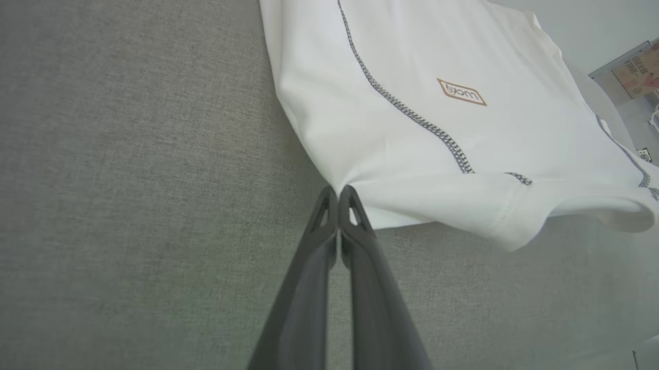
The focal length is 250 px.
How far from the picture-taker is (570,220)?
0.27 m

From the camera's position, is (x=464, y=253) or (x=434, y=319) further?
(x=464, y=253)

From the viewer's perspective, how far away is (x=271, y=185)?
5.82 inches

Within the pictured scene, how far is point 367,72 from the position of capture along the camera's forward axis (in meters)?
0.18

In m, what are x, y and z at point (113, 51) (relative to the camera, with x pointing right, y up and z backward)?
(-0.115, 0.067, -0.133)

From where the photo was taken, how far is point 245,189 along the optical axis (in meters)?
0.14

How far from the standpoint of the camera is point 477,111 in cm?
22.3

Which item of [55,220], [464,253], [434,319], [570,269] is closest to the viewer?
[55,220]

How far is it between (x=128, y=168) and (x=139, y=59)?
0.06 metres

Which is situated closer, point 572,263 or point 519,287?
point 519,287

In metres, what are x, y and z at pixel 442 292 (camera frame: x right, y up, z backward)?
(0.082, -0.083, -0.180)

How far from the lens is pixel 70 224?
11.1cm

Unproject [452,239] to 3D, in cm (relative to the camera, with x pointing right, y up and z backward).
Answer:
(9.9, -5.0, -19.9)

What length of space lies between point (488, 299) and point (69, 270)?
10.36 inches

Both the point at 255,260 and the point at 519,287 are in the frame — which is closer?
the point at 255,260

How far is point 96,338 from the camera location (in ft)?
0.35

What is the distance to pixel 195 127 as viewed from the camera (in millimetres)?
140

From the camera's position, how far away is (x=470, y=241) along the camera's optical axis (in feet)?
0.67

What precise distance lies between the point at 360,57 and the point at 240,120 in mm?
101

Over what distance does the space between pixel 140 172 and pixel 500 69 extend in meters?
0.33

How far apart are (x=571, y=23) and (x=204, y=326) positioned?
1.60 meters

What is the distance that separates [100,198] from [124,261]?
0.03 m

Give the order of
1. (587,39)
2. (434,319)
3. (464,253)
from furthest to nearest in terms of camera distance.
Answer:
1. (587,39)
2. (464,253)
3. (434,319)
